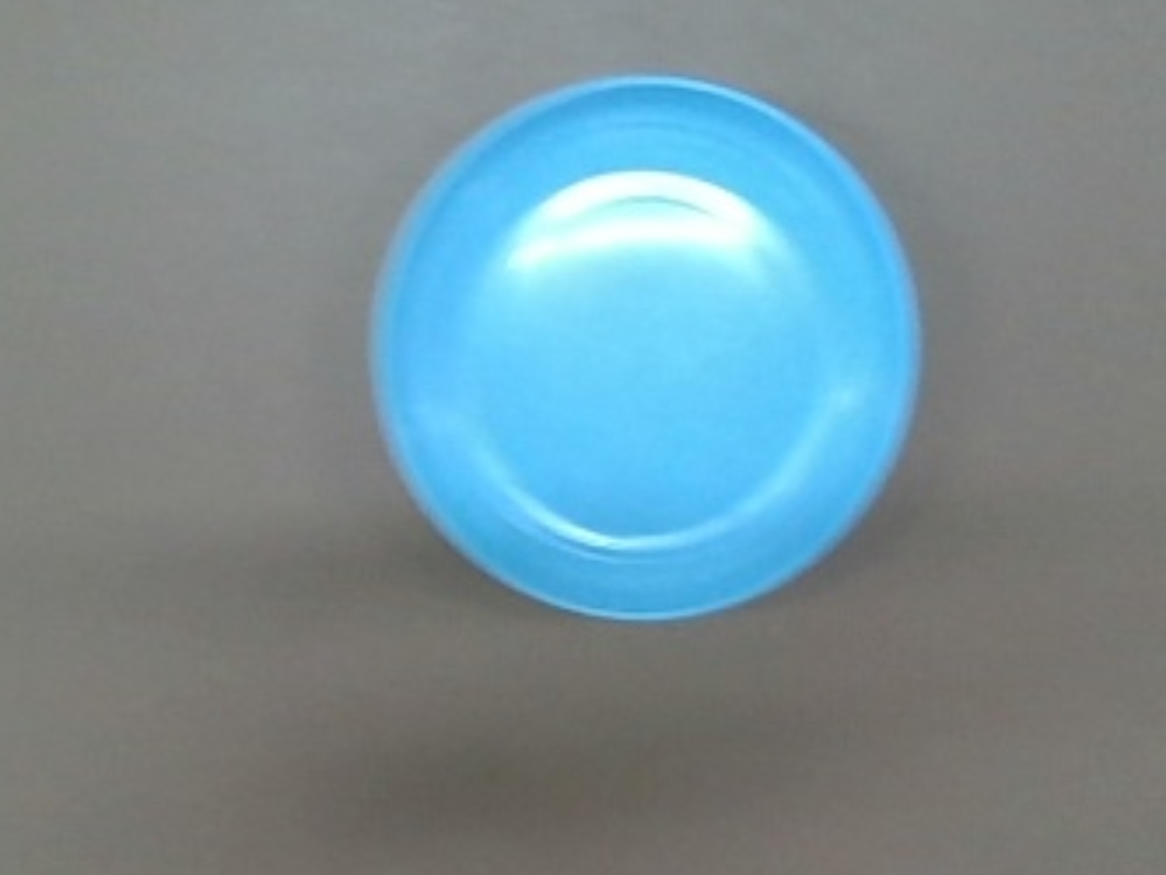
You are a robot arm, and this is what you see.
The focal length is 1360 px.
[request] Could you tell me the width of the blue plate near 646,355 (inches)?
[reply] I'd estimate 7.8 in.
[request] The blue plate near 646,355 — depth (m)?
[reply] About 0.516 m from the camera.
